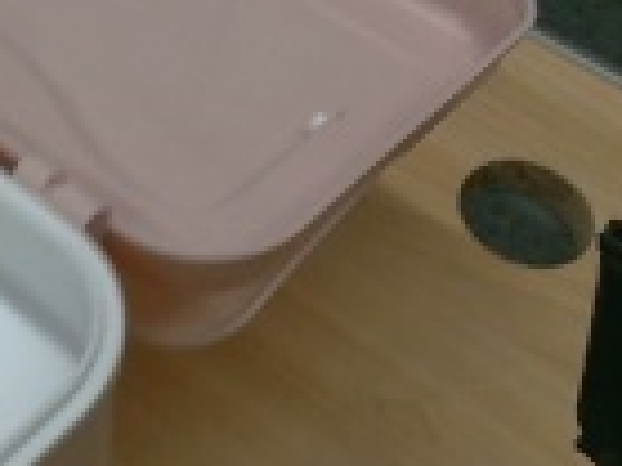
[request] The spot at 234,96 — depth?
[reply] 25.7cm
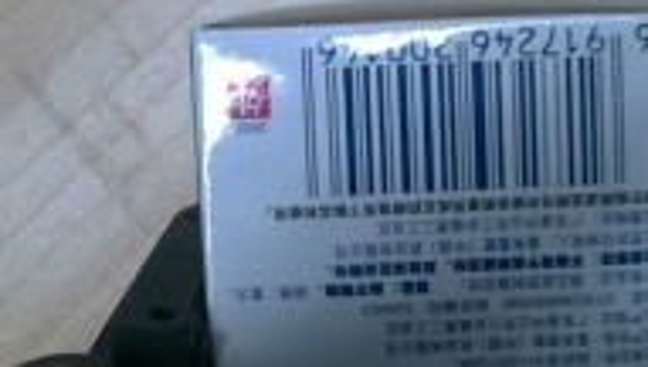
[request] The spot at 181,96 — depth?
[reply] 12.2cm
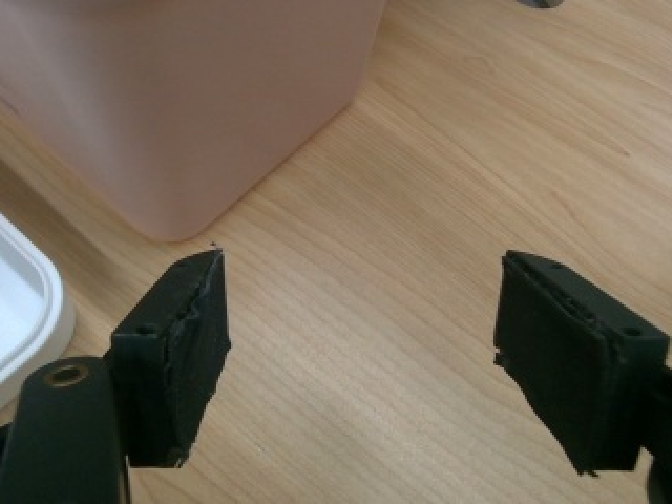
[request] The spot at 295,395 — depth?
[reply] 18.4cm
